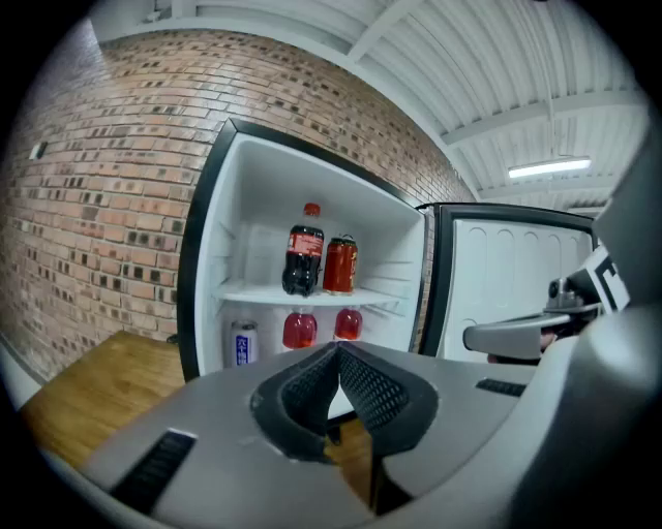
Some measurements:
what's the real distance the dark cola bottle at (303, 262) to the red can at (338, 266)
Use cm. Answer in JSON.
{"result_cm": 8.8}
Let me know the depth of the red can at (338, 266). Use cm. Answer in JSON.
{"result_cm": 31.2}
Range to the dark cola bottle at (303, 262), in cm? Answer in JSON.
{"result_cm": 24.6}
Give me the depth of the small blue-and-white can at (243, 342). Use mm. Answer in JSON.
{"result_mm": 230}
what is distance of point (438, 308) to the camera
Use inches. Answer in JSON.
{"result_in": 10.6}
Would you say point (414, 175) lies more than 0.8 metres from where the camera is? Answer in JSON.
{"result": true}
